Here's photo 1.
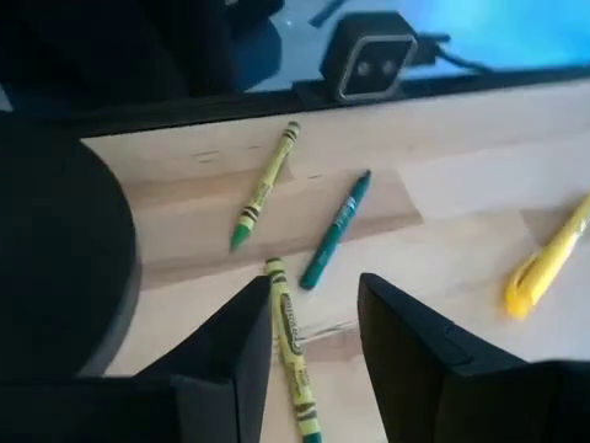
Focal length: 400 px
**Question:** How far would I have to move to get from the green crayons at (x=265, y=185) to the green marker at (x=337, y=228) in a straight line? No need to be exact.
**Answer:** roughly 2 in

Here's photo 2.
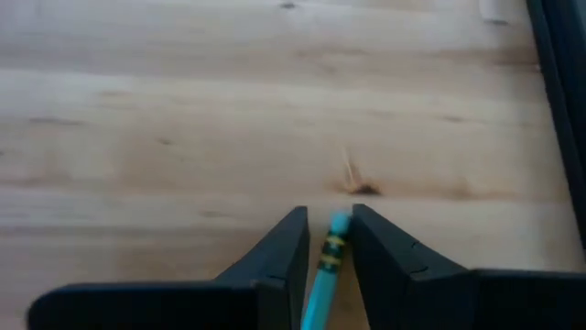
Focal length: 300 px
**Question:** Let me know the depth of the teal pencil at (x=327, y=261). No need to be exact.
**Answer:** roughly 4 in

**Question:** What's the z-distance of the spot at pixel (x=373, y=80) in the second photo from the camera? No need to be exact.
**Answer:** roughly 5 in

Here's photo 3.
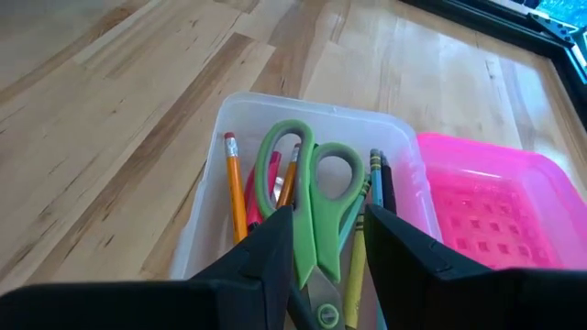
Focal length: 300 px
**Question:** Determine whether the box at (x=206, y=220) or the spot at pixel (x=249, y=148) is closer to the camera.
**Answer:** the box at (x=206, y=220)

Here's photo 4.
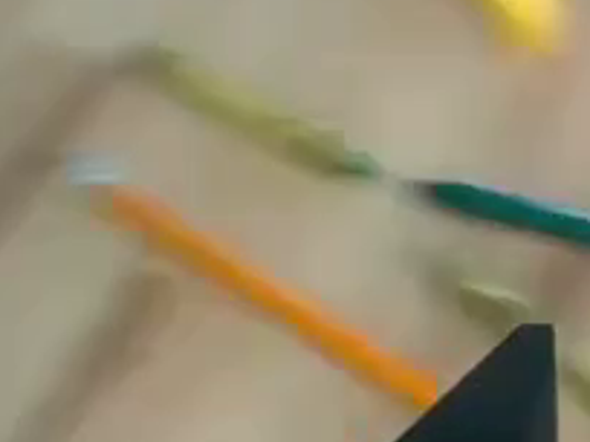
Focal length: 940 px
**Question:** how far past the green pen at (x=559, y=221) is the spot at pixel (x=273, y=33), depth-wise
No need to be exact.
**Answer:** roughly 2 in

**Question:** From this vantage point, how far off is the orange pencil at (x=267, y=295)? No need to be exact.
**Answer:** roughly 10 in

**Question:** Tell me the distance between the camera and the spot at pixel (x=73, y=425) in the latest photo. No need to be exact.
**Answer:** roughly 10 in

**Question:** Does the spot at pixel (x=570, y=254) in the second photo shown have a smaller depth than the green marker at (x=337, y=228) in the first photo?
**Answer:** yes

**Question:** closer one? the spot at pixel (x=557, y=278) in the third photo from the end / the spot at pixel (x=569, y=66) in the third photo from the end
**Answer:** the spot at pixel (x=557, y=278) in the third photo from the end

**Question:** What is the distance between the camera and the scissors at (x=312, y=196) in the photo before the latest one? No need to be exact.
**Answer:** roughly 6 in

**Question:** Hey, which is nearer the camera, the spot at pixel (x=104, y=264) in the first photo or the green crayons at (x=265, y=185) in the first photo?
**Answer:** the spot at pixel (x=104, y=264) in the first photo

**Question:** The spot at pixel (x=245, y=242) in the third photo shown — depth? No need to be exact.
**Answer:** roughly 3 in

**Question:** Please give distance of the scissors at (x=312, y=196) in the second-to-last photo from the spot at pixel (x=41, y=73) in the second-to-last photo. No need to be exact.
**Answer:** roughly 8 in

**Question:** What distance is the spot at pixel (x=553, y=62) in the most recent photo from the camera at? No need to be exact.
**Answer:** roughly 11 in

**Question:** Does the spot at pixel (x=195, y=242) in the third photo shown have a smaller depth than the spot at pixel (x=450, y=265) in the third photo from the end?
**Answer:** no

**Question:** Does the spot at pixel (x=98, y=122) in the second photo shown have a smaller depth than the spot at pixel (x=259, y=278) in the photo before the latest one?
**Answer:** no

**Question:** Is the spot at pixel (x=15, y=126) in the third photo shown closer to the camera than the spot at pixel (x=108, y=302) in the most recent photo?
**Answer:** yes

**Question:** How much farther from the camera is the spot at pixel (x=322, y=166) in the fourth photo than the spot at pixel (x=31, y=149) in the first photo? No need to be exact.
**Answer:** 4 in

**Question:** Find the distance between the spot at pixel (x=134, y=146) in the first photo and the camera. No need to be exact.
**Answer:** roughly 9 in

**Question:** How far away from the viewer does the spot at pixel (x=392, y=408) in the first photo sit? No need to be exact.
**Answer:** roughly 3 in

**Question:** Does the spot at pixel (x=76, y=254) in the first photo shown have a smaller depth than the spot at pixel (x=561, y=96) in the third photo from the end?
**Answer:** no

